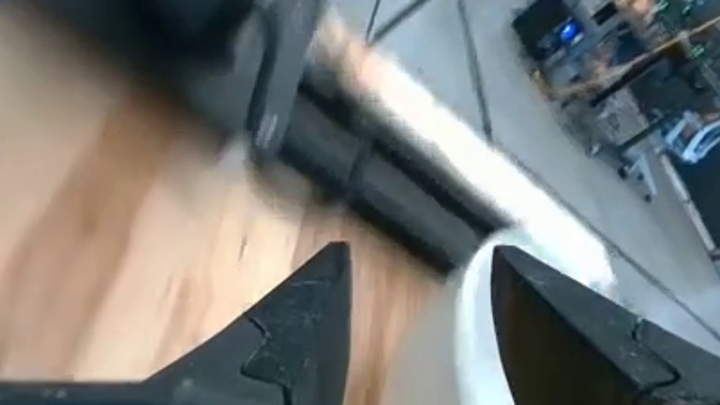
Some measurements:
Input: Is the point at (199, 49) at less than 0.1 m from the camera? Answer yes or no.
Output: No.
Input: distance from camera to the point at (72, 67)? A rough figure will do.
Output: Approx. 0.21 m.
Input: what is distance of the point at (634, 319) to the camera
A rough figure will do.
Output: Approx. 0.07 m.
